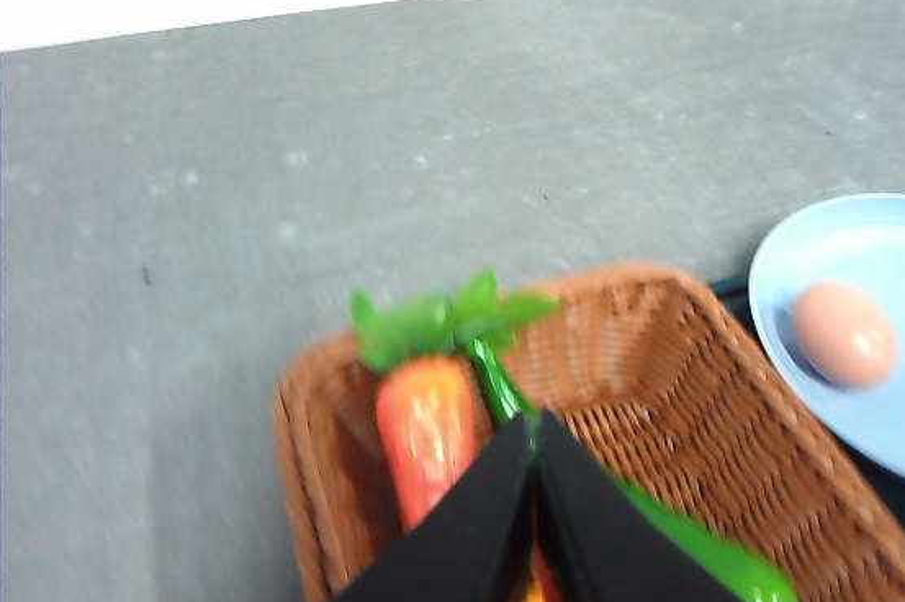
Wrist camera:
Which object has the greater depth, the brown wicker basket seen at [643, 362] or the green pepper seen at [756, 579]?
The more distant is the brown wicker basket.
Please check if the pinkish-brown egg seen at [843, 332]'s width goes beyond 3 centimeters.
Yes
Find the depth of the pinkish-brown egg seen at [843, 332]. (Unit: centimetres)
Approximately 37.5 centimeters.
